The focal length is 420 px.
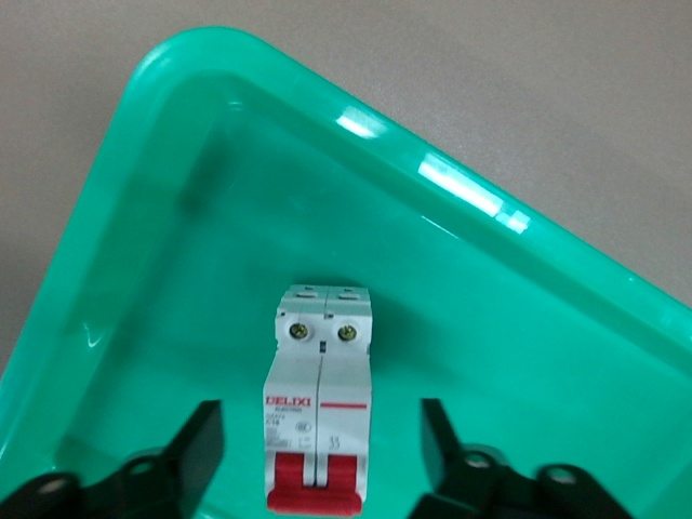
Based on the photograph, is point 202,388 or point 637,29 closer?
point 637,29

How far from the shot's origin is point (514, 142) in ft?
0.58

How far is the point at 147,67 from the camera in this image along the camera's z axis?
5.79 inches

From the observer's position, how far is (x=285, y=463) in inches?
5.36

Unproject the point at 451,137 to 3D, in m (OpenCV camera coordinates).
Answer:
(0.044, -0.052, 0.177)

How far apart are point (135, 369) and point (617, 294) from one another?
0.22 meters

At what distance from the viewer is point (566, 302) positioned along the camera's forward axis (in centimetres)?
18.9

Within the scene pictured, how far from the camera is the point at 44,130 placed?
7.08 inches

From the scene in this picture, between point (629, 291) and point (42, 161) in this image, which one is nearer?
point (629, 291)

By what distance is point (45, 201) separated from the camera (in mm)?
187

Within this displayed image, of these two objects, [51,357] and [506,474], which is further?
[51,357]

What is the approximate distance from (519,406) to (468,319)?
5.3 cm

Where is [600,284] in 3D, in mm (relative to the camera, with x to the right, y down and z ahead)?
(98, 9, 161)

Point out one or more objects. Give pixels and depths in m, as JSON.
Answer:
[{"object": "white breaker", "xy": [321, 390], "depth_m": 0.132}]

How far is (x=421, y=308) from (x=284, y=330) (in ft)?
0.23

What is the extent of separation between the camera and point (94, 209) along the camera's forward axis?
0.16 metres

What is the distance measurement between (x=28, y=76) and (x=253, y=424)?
0.608 ft

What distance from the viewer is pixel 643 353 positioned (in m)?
0.20
